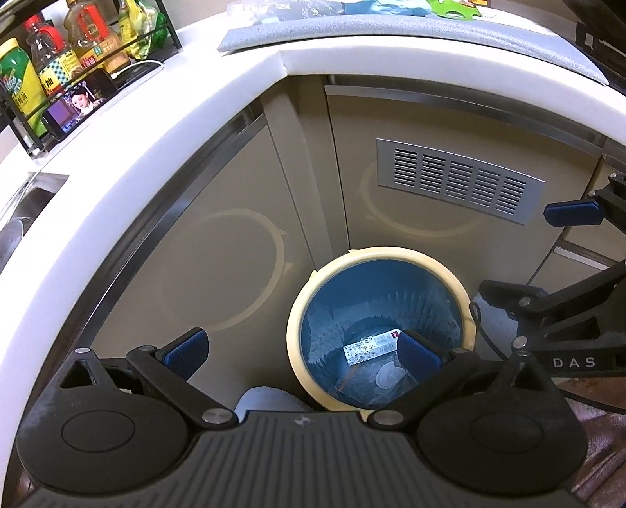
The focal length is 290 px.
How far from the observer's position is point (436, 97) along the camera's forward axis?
0.249m

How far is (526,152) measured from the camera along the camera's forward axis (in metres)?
0.238

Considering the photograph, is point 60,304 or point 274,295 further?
point 274,295

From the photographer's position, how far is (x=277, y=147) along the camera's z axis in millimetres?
339

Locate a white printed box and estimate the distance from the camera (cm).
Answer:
(372, 347), 61.8 cm

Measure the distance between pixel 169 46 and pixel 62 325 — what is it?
0.647m

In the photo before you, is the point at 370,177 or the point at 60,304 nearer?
the point at 60,304

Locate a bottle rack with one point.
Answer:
(78, 51)

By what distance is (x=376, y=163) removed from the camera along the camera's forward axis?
367mm

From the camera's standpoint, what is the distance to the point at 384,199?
418mm

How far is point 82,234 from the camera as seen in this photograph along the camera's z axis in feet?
0.490

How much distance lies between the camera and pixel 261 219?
35.0 cm

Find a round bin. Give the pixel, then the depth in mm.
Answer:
(294,332), 420 mm

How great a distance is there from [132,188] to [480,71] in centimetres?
30.5

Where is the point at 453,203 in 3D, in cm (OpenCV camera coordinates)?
(20.0, -7.8, 35.6)

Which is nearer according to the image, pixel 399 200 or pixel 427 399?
pixel 427 399

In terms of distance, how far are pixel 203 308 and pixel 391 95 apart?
307 millimetres

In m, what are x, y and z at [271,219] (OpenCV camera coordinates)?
(-0.044, -0.053, 0.372)

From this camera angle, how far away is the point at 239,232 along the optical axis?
12.54 inches

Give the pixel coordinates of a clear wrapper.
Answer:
(387, 376)

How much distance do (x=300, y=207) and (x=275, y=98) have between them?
0.171 m
